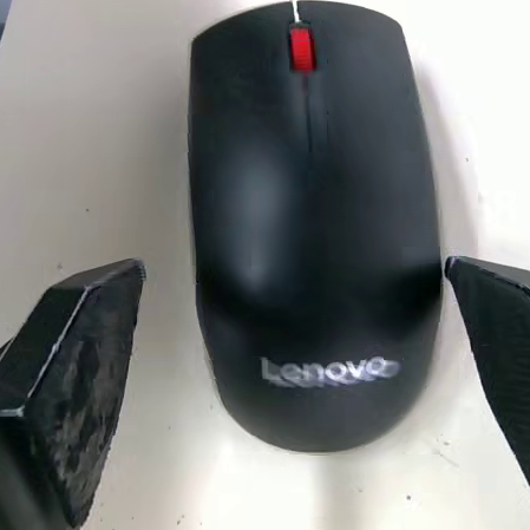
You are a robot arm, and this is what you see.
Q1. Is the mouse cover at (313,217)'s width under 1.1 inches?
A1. no

